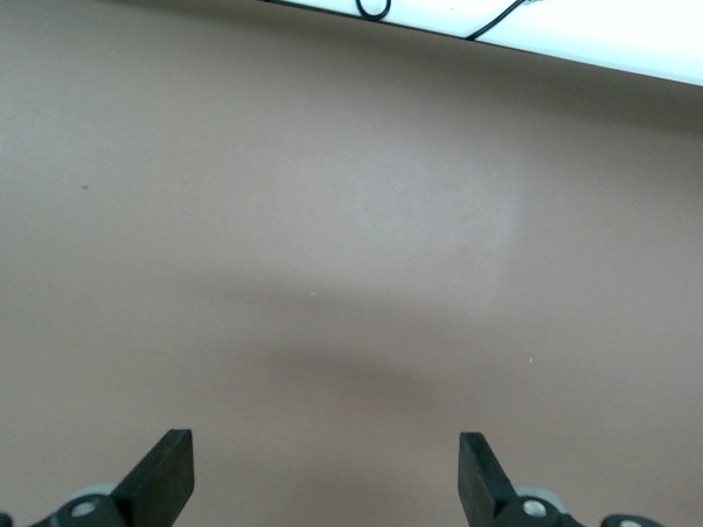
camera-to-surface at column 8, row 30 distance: 56.0 cm
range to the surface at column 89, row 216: 56.5 cm
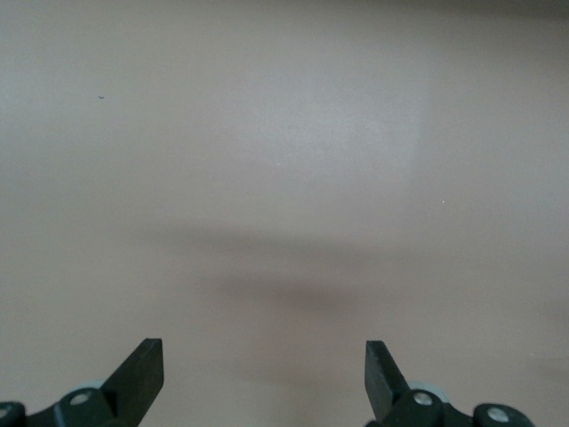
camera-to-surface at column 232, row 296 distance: 59.5 cm
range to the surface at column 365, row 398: 60.5 cm
